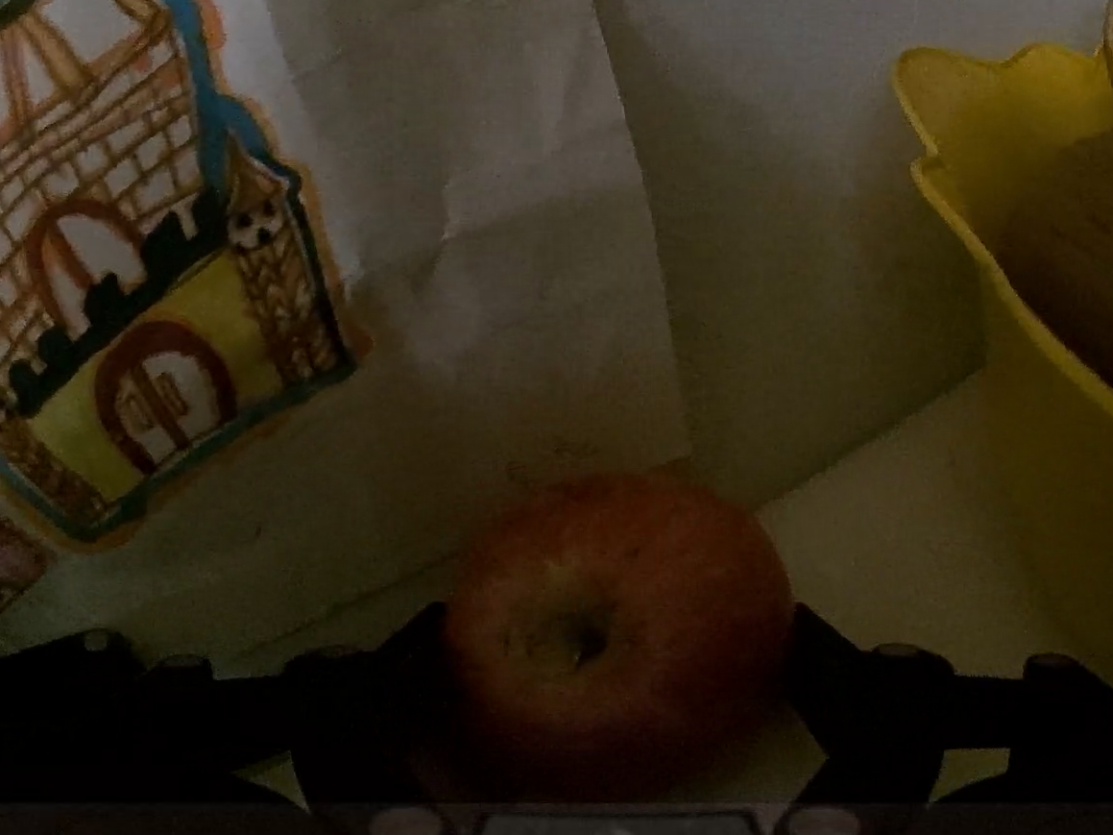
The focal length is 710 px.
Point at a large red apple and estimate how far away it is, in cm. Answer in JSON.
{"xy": [616, 628], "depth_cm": 10.8}
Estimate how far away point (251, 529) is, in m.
0.137
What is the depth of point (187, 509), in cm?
12.7
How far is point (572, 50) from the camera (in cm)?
11.6
